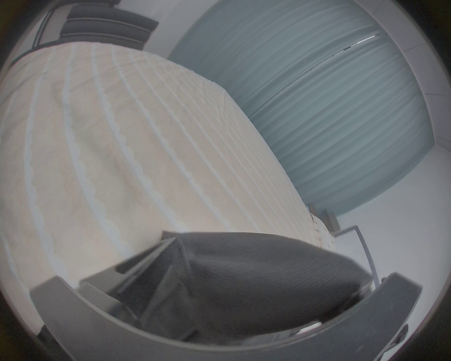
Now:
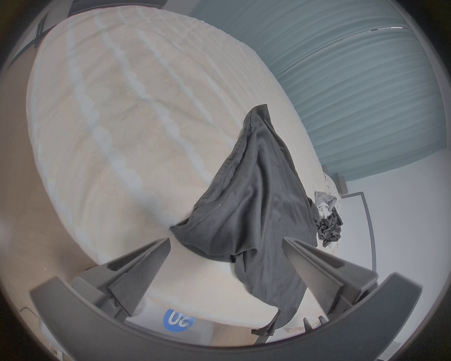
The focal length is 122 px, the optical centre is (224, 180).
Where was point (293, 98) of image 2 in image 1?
[272, 136]
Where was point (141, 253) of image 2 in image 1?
on the gripper
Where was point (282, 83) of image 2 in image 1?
[259, 120]
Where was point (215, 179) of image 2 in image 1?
out of view
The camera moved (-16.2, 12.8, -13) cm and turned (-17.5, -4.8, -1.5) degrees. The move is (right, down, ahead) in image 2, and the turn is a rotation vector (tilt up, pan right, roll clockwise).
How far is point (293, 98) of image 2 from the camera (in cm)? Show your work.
In image 1: (272, 136)
Lens distortion: too large to triangulate
Depth by eye ≈ 114.3 cm
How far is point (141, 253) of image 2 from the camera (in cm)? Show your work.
In image 1: it moves with the camera, so can't triangulate
Depth by eye ≈ 6.1 cm
